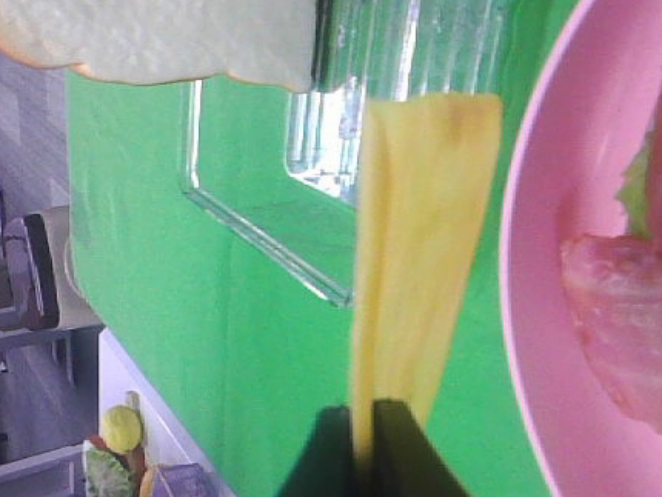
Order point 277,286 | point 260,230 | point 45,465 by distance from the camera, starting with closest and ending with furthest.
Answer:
point 260,230 → point 277,286 → point 45,465

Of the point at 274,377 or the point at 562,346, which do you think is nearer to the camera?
the point at 562,346

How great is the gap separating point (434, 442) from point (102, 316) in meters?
0.39

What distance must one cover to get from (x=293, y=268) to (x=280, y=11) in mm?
106

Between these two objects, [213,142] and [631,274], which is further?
[213,142]

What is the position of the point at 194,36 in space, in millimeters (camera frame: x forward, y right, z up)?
(288, -50, 79)

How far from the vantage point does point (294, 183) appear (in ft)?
1.13

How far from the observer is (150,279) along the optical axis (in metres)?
0.52

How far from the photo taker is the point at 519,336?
8.04 inches

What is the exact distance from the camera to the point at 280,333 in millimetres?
380

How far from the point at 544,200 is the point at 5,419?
4.83 meters

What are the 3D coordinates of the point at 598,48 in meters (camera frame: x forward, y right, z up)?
(0.184, 0.064, 0.048)

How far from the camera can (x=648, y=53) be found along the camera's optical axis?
183 millimetres

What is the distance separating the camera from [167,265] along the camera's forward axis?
489 mm

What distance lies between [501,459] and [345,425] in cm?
17.4

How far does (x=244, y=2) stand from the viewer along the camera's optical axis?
29.1 centimetres

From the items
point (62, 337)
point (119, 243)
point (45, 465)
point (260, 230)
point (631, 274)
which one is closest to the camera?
point (631, 274)

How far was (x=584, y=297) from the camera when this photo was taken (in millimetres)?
194

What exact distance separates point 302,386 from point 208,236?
0.367ft

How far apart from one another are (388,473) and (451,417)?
7.71 inches

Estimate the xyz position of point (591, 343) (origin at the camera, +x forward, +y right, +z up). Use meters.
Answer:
(0.200, 0.068, -0.025)

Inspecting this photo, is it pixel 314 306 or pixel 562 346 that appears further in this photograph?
pixel 314 306

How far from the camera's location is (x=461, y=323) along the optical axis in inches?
10.71
